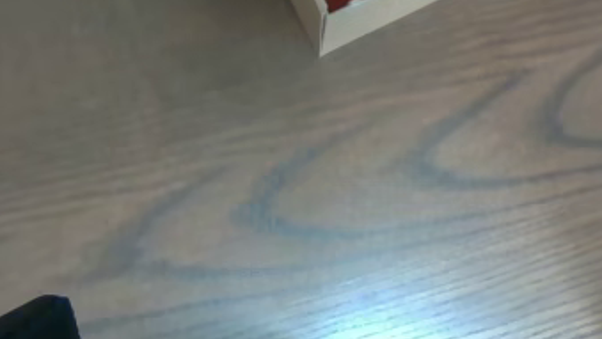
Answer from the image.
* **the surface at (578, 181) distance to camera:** 15.0 in.
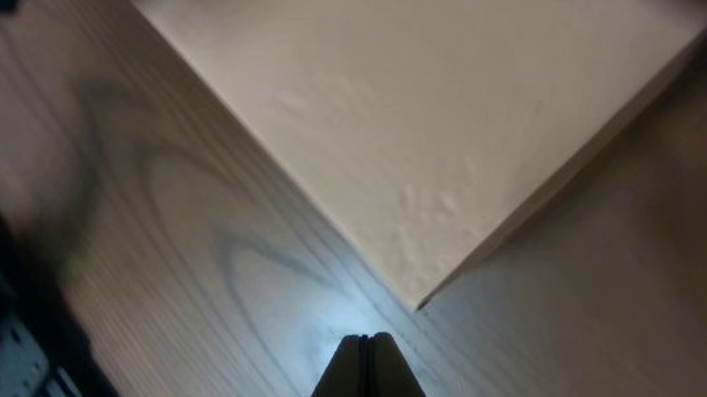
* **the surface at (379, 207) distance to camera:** 6.4 in.
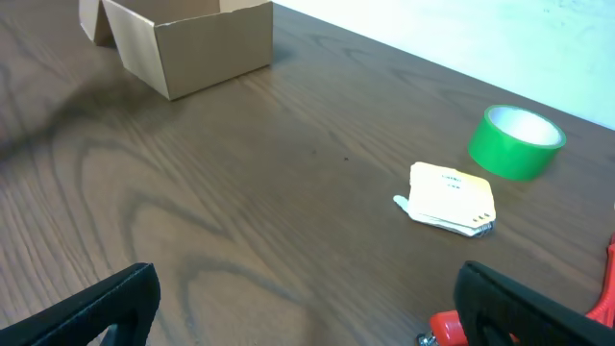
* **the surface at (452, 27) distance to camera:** 21.9 in.
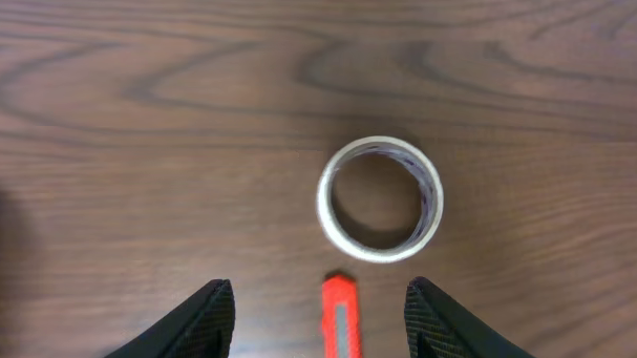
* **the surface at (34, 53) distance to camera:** 10.7 in.
